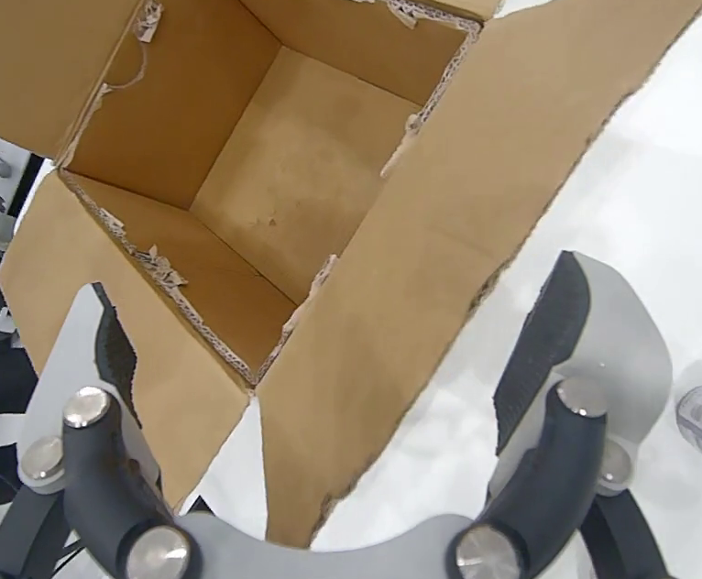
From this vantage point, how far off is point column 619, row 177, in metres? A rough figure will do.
0.32 metres.
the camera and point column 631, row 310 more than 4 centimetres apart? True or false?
True.
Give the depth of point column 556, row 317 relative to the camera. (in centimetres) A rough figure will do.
9 centimetres.
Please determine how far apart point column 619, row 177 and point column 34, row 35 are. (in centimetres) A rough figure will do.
48 centimetres.
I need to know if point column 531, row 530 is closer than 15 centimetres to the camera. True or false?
True.
